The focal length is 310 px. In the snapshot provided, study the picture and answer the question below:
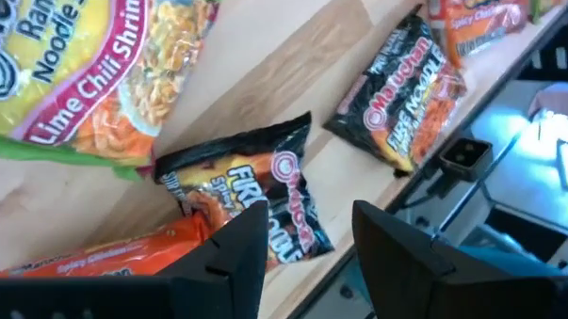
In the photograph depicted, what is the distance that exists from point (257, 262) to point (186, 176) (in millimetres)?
143

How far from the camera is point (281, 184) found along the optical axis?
0.758 ft

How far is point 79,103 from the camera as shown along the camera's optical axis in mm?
145

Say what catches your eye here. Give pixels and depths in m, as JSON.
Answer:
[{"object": "black packet", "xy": [251, 193], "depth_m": 0.223}]

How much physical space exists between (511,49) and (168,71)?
450 millimetres

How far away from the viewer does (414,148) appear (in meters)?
0.32

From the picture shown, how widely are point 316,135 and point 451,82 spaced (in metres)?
0.15

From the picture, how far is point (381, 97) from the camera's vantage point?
0.28 m

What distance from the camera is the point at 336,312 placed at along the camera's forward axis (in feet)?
1.25

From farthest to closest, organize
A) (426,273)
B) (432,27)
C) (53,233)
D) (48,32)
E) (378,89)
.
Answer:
(432,27)
(378,89)
(53,233)
(48,32)
(426,273)

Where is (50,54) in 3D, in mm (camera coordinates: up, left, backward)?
(46, 102, -132)

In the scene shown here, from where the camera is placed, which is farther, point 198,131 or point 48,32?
point 198,131

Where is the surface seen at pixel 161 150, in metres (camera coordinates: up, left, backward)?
(0.007, 0.091, -0.226)

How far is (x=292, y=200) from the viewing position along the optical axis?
242 mm

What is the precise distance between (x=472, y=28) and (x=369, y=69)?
0.12 metres

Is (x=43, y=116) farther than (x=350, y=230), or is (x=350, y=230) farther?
(x=350, y=230)

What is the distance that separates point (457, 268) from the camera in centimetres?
6.0

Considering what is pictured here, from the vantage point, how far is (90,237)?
0.22 m
